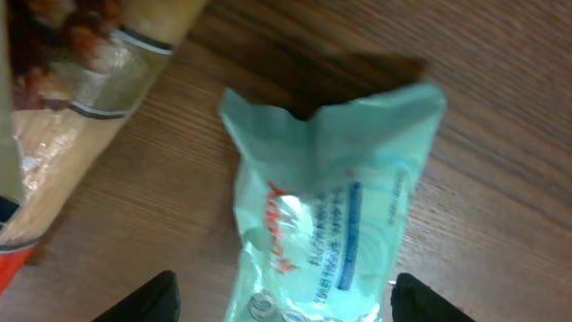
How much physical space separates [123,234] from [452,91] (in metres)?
0.161

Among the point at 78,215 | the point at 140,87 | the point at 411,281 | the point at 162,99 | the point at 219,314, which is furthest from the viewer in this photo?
the point at 219,314

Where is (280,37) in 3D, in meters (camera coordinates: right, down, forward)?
(-0.002, -0.045, 0.122)

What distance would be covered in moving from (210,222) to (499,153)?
0.436ft

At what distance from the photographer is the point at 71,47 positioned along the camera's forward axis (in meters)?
0.092

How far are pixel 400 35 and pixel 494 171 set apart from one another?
76 mm

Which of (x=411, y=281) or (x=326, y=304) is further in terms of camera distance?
(x=326, y=304)

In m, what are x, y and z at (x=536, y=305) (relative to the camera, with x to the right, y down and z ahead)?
(0.142, 0.082, 0.188)

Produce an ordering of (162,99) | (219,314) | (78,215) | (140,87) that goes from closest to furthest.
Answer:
(140,87) → (162,99) → (78,215) → (219,314)

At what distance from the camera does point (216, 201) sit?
0.155 metres

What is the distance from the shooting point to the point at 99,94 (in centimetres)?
10.3

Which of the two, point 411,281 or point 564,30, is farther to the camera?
point 564,30

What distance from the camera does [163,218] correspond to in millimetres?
159

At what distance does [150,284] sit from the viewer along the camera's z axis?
82mm

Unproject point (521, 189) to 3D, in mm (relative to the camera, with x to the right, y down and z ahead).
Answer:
(108, 13, 152)

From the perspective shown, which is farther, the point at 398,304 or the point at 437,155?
the point at 437,155

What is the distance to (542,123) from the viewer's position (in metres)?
0.138

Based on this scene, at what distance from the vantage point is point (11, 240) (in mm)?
131

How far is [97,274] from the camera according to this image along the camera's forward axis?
0.576ft

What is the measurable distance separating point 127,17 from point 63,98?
33mm

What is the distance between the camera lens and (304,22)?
0.120 metres

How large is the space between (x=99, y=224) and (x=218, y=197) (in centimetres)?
6.1

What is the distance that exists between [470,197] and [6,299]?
251 millimetres
